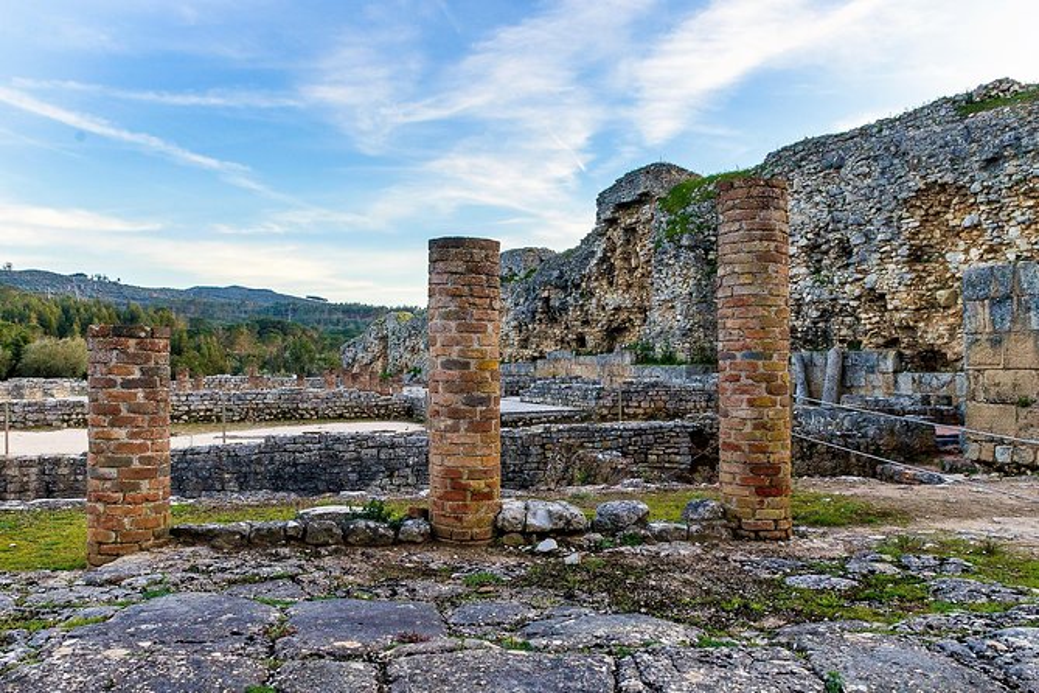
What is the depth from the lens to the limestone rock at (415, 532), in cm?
683.6
